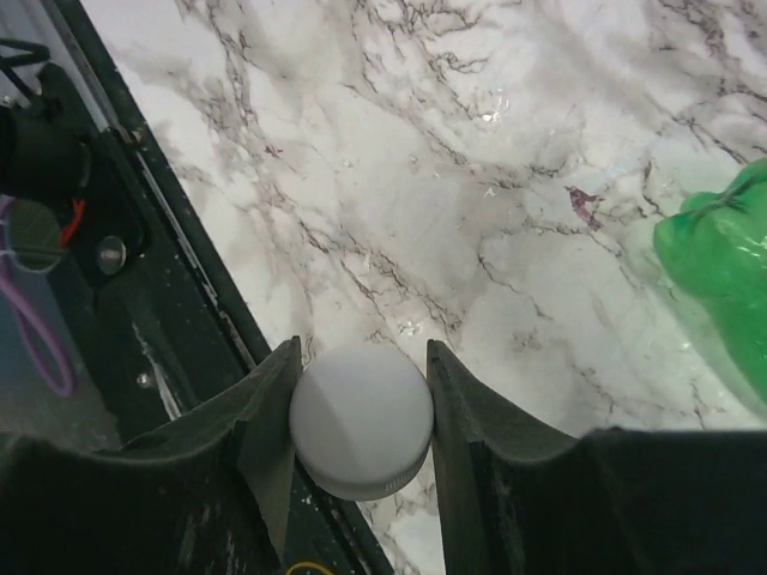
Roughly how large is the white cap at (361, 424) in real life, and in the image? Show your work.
Physical span ≈ 4.1 cm
Opposite edges: (361, 344), (361, 500)
Span in the image = 500 - 344 = 156 px
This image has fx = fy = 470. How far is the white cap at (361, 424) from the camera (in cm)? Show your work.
Depth = focal length × physical span / span in the image = 470 × 4.1 / 156 = 12.4 cm
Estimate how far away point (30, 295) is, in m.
0.401
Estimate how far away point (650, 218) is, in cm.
23.8
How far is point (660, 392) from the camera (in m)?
0.233
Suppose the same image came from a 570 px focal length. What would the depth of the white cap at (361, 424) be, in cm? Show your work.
Depth = focal length × physical span / span in the image = 570 × 4.1 / 156 = 15.0 cm
